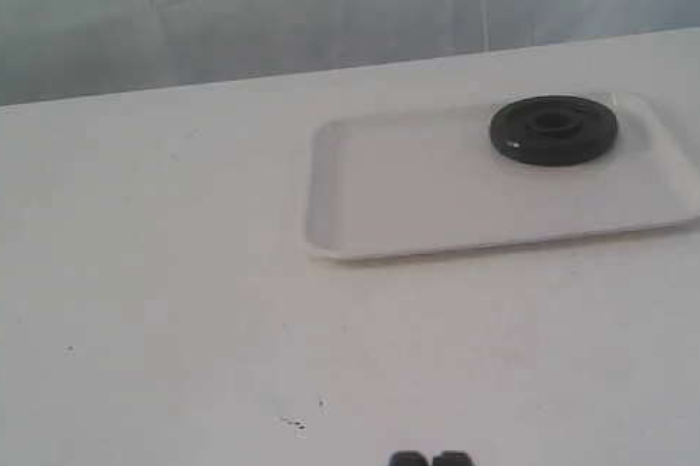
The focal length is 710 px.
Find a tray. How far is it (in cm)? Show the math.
Pixel: (422, 188)
Endpoints: (309, 192), (686, 157)
Size in pixels = √((686 − 309)² + (192 − 157)²) = 379 px
Actual size ≈ 25.5 cm
Distance = focal length × actual size ÷ size in pixels = 710 × 25.5 ÷ 379 = 47.8 cm
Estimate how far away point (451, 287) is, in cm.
40.4
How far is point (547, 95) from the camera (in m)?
0.540
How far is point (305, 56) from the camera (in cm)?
70.1
